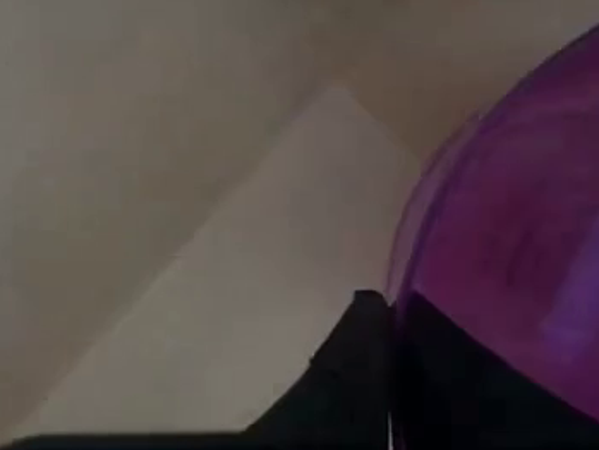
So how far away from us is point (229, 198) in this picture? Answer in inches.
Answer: 5.8 inches
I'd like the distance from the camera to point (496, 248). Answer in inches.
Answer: 5.2 inches
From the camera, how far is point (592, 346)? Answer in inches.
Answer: 5.2 inches
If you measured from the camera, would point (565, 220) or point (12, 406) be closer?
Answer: Point (565, 220)
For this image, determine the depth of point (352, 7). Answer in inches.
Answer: 5.3 inches
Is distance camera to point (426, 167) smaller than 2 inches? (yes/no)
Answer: No
